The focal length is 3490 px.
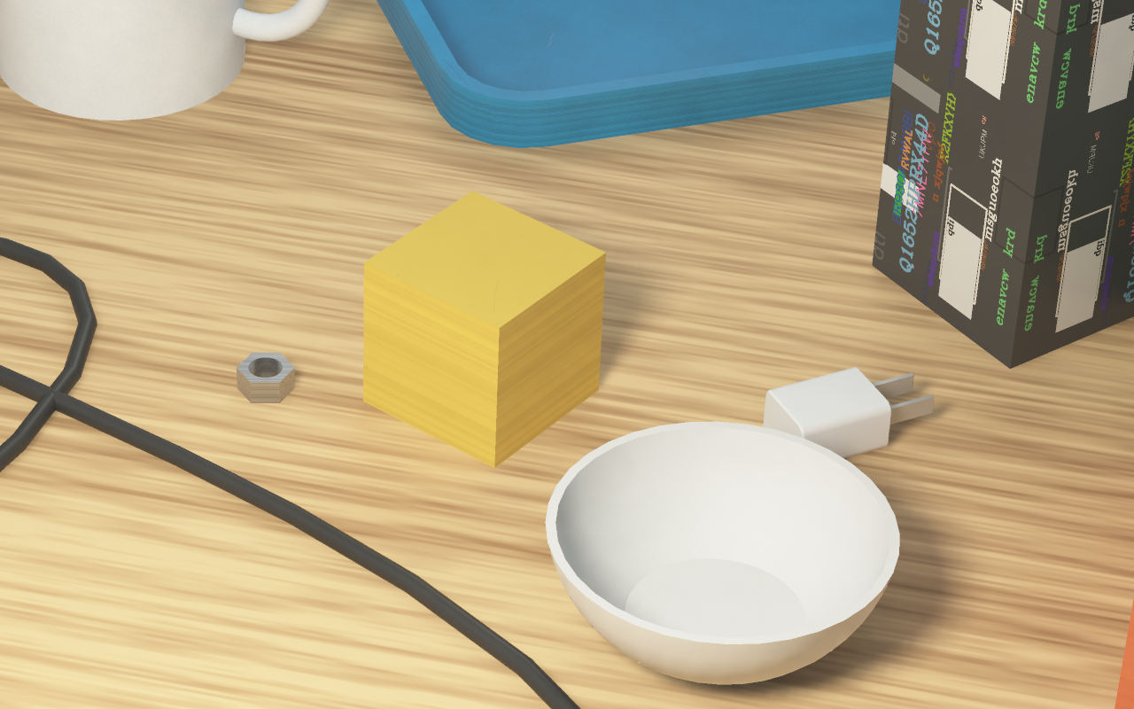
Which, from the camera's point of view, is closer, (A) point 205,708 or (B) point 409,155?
(A) point 205,708

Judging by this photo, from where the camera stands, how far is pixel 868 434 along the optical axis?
1.100 m

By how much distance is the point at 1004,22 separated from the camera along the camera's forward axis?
3.576 feet

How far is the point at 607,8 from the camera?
1321 millimetres

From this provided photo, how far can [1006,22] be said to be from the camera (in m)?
1.089

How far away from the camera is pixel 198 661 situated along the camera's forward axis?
101.4cm

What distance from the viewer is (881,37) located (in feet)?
4.301

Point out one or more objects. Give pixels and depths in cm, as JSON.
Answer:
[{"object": "plug", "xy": [842, 410], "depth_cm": 109.4}, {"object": "nut", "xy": [265, 377], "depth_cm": 111.3}]

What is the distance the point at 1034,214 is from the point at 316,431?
23.8 centimetres

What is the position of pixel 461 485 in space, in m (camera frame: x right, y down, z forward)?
(-0.033, 0.041, 1.086)

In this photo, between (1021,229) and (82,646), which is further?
(1021,229)

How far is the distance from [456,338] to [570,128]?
0.188 meters

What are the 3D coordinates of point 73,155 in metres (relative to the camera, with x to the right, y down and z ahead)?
(-0.174, -0.070, 1.230)

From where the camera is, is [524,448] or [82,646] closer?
[82,646]

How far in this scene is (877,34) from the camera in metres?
1.313

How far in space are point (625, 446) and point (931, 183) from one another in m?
0.168

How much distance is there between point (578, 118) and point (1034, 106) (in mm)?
208

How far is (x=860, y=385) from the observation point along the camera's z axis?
1.106 metres
